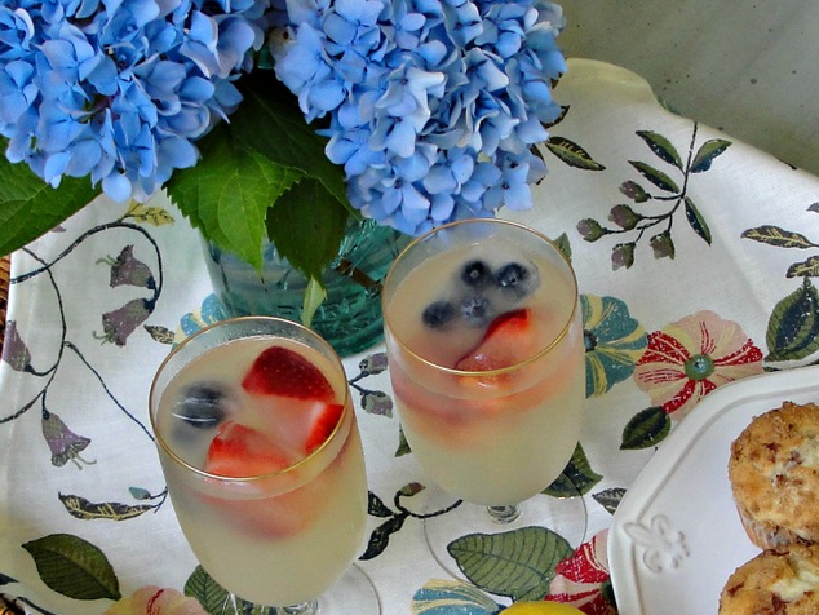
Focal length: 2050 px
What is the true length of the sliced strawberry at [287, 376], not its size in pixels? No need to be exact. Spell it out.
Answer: three centimetres
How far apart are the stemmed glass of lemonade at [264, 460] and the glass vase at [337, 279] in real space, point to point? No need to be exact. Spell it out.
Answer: fourteen centimetres
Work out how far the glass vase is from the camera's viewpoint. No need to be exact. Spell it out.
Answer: ninety centimetres
